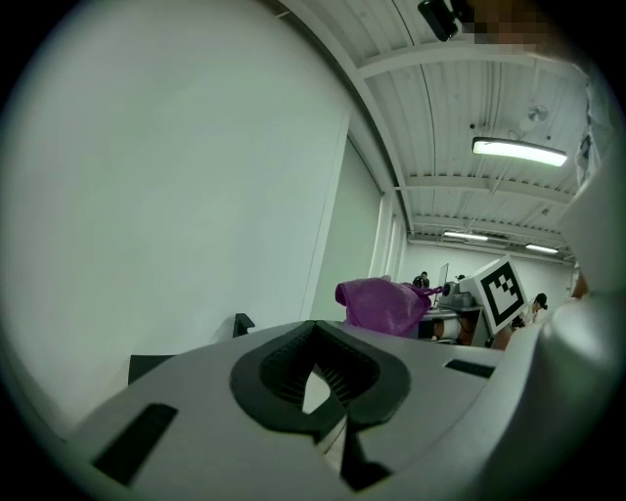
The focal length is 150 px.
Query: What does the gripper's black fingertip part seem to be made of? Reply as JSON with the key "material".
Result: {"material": "rubber or plastic"}
Query: Tell me the distance from the viewpoint to the spot @ <242, 324>.
Result: The z-distance from the camera to the spot @ <242, 324> is 49.5cm.
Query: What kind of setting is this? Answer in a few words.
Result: a large indoor workspace
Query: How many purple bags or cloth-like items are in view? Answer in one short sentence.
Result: There is one purple item in view.
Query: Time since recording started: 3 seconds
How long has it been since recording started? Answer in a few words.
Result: 3 seconds
